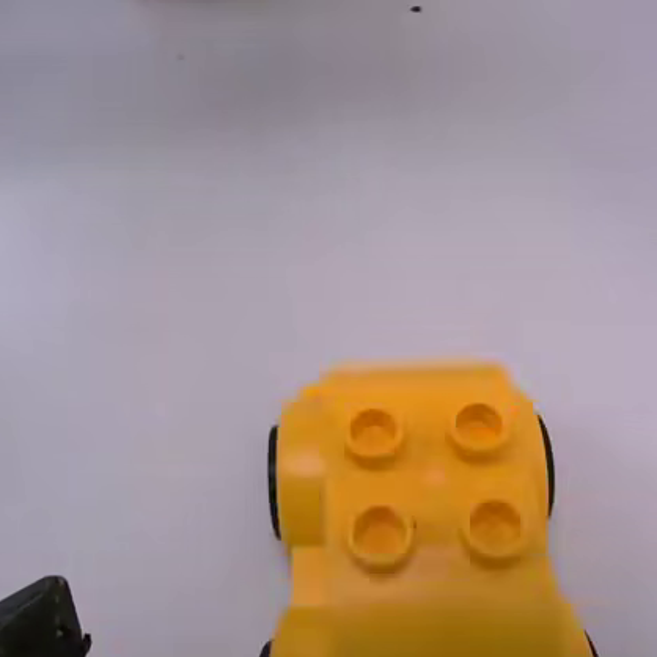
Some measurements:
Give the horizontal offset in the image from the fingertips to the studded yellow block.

0.008 m right

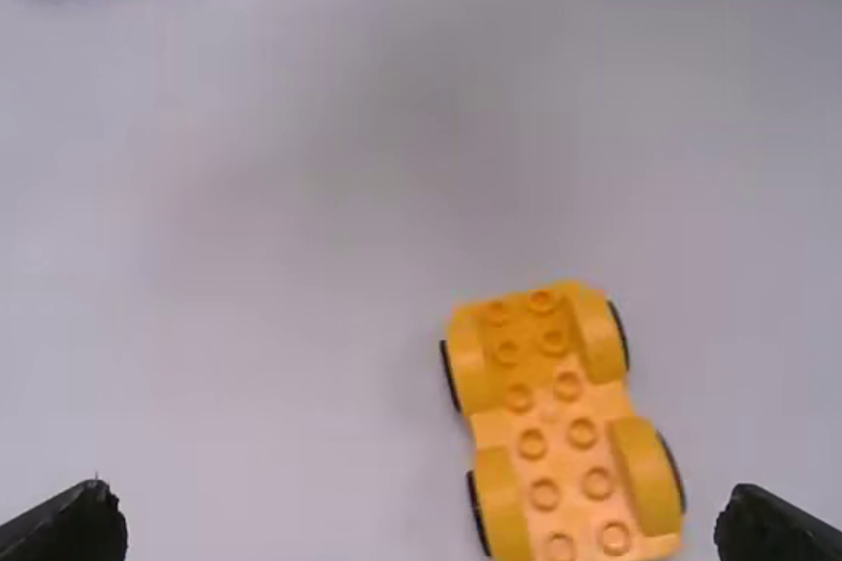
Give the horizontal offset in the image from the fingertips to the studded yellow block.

0.048 m right

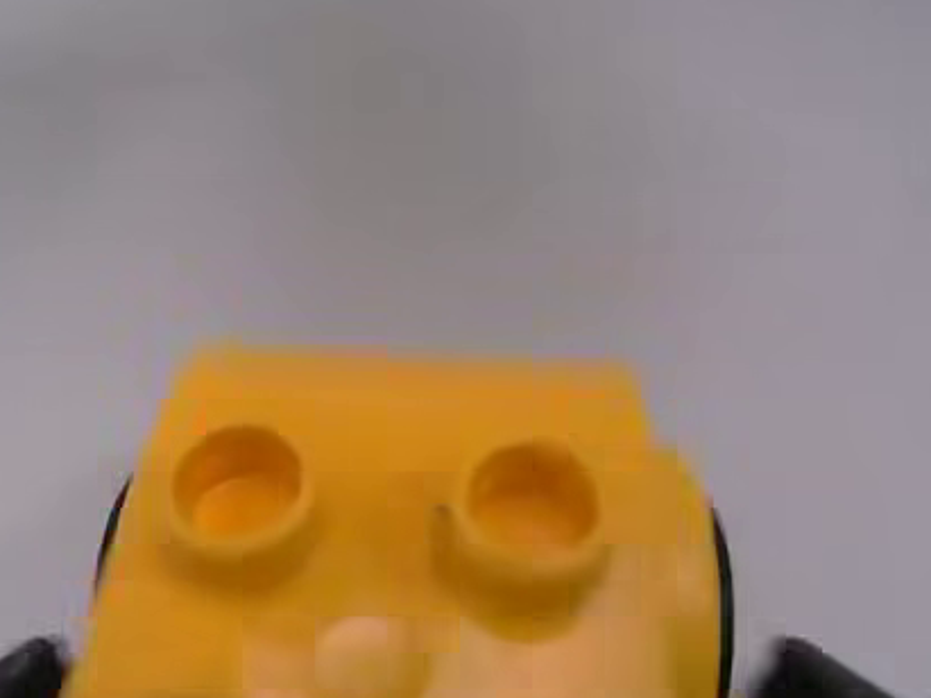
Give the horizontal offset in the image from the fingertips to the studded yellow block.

0.001 m left

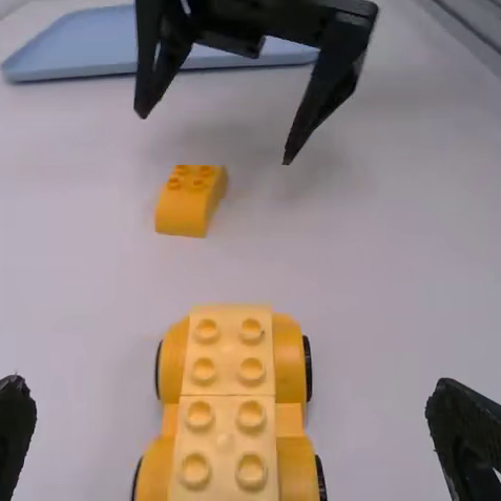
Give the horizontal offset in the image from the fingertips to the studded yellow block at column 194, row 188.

0.020 m left

